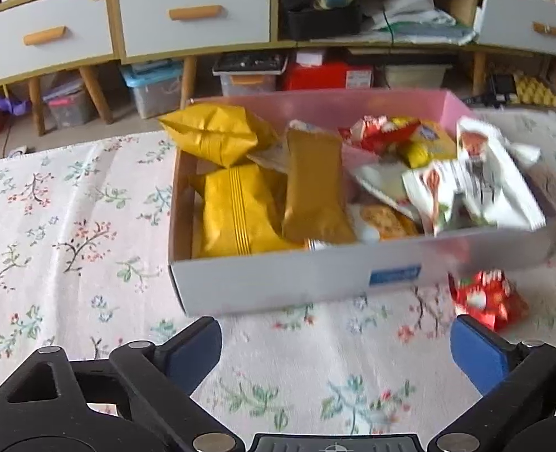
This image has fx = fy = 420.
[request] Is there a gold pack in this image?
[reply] yes
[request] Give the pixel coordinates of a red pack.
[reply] (x=487, y=297)
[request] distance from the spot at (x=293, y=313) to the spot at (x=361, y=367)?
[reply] about 2.1 inches
